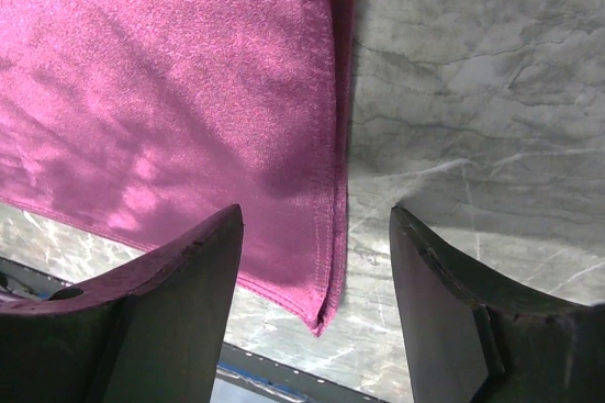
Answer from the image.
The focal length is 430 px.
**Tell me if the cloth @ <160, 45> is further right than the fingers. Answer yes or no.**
No.

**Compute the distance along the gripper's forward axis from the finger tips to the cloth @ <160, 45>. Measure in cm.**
2.6

